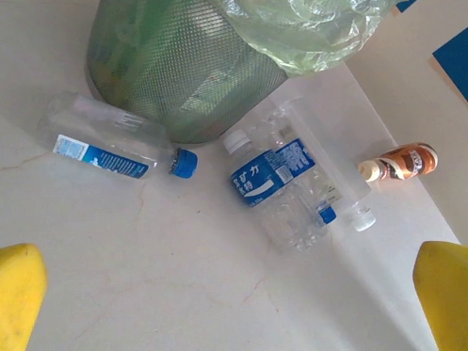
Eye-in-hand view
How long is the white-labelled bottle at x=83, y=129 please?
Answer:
16.1cm
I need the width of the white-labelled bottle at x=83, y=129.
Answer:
6.1cm
